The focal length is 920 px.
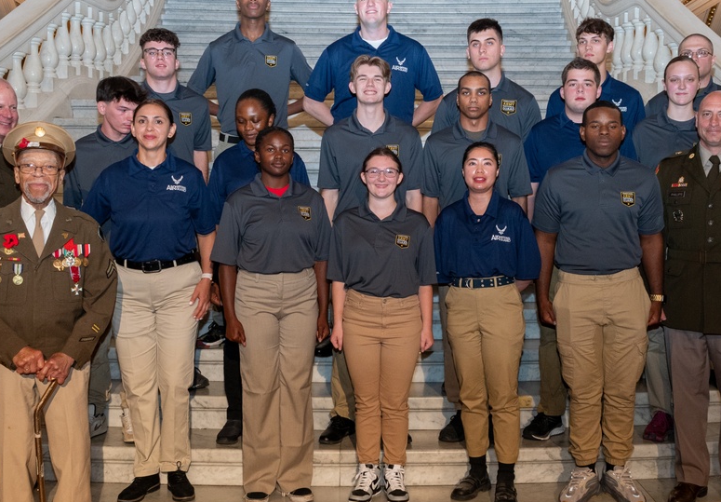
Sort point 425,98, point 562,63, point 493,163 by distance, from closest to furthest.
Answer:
point 493,163 → point 425,98 → point 562,63

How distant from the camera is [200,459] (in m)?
5.18

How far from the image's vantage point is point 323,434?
532 centimetres

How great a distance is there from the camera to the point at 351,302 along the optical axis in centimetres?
484

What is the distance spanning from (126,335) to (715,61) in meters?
5.45

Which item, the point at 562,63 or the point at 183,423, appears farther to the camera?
the point at 562,63

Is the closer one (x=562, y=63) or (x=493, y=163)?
(x=493, y=163)

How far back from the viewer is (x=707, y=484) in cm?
502

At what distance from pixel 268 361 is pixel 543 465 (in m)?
1.71

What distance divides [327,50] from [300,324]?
215 cm

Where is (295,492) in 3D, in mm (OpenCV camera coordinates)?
(-350, 1294, 4890)

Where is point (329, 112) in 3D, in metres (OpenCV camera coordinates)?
(-0.20, -0.92, 6.11)

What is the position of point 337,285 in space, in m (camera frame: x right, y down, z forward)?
(-0.12, 0.18, 4.87)

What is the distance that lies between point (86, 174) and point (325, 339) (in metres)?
1.65

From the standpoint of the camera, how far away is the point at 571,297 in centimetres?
485

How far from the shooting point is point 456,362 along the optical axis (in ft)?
16.1

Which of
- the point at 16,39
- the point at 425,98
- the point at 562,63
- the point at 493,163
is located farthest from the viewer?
the point at 562,63

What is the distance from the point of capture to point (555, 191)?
15.9 feet

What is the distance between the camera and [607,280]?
4805 mm

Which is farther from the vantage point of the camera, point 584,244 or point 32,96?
point 32,96

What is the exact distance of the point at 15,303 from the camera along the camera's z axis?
417cm

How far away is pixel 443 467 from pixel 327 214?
5.23ft

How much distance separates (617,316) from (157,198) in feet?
8.10
